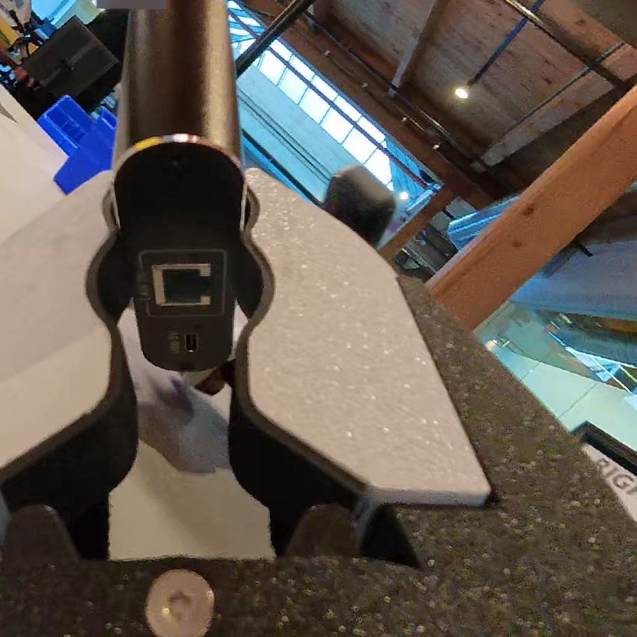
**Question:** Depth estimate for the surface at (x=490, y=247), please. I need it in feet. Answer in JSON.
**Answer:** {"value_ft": 6}

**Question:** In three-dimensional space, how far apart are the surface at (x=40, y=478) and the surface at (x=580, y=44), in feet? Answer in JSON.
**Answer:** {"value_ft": 16}

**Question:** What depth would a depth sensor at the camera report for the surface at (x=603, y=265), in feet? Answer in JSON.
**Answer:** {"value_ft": 18}

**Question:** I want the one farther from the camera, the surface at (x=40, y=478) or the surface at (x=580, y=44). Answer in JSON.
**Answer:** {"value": "surface at (x=580, y=44)"}

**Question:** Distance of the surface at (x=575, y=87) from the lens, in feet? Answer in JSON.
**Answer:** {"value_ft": 14}

